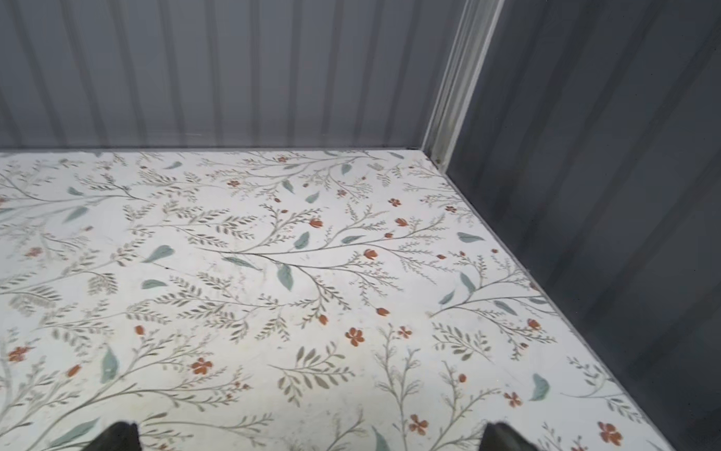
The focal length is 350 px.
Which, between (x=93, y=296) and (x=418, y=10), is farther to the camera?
(x=418, y=10)

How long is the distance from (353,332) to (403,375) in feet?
0.17

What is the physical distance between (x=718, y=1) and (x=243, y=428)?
17.73 inches

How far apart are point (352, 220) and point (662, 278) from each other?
28.6 cm

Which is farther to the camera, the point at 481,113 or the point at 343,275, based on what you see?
the point at 481,113

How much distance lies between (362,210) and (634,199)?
26.1 centimetres

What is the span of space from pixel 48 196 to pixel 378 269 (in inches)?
15.11

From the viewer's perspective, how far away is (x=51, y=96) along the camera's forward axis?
0.43 meters

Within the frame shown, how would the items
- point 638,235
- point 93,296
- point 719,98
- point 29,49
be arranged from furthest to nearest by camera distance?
point 29,49 → point 638,235 → point 719,98 → point 93,296

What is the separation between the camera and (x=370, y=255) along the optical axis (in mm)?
386

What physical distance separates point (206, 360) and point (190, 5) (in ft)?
1.34

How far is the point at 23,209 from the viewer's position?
33.6 cm

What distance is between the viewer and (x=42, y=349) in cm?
23.3

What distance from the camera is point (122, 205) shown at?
370 mm

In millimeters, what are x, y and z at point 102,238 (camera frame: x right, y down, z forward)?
(-268, 13, 329)

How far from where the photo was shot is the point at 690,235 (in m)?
0.32

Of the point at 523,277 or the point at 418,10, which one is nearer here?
the point at 523,277

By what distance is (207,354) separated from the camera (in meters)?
0.26

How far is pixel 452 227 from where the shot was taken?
0.45 meters

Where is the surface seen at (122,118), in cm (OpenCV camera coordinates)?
(-34.9, -14.5, 47.2)

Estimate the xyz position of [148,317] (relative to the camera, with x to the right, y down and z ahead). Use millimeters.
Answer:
(-182, 74, 273)

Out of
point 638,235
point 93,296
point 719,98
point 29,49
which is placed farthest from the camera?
point 29,49

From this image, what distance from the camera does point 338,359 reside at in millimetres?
283
